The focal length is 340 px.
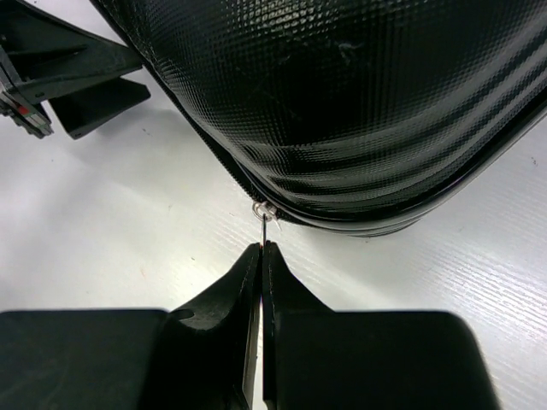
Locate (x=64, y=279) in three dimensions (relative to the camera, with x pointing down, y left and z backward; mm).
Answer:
(72, 207, -332)

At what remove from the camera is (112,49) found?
0.237 meters

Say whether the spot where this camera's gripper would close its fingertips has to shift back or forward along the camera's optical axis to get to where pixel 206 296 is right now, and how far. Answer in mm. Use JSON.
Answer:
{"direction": "back", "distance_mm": 60}

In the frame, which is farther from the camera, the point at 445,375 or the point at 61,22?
the point at 61,22

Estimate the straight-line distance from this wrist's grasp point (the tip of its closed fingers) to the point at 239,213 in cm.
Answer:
14.3

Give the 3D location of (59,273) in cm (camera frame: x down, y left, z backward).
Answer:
(6.7, 21.5, -33.6)

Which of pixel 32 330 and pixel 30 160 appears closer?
pixel 32 330

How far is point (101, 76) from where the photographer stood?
23.1 cm

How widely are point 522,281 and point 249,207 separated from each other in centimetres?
20.0

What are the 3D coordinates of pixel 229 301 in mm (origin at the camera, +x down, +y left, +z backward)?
(24, 11, -85)

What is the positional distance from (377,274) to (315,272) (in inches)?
1.77

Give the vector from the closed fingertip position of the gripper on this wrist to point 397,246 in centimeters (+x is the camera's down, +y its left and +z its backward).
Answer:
(0.9, -9.4, -9.5)

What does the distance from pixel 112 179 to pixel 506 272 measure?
347 mm

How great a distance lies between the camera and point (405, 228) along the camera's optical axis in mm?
245

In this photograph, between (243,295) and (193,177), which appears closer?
(243,295)

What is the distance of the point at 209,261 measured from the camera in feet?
0.947

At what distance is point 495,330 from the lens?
8.45 inches

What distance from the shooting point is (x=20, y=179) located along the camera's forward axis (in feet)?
1.265

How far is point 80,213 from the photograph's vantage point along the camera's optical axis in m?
0.346

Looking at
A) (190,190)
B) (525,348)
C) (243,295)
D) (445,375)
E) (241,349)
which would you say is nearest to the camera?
(445,375)

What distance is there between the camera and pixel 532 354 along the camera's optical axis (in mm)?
206

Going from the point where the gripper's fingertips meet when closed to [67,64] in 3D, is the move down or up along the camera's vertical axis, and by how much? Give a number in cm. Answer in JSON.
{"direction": "up", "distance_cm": 11.3}

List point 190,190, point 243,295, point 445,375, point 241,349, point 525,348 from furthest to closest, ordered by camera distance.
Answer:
point 190,190 → point 525,348 → point 243,295 → point 241,349 → point 445,375

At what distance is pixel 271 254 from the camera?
5.04 inches

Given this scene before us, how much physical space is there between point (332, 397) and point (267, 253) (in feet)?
0.333

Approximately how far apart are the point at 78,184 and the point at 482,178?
0.373m

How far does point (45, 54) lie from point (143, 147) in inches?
5.22
